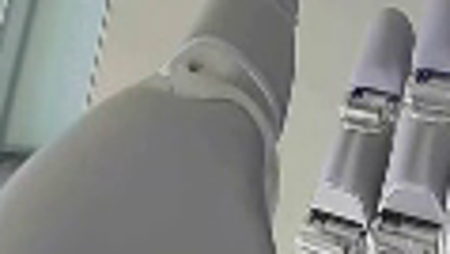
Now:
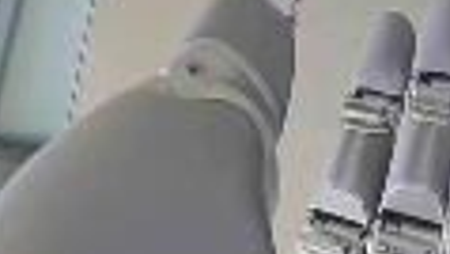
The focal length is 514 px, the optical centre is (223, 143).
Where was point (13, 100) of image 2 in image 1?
[24, 113]
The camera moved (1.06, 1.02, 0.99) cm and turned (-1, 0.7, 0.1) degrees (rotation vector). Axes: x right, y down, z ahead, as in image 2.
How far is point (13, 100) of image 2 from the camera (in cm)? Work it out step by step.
Match in image 1: (24, 113)
Lens distortion: too large to triangulate
Estimated depth ≈ 173.9 cm
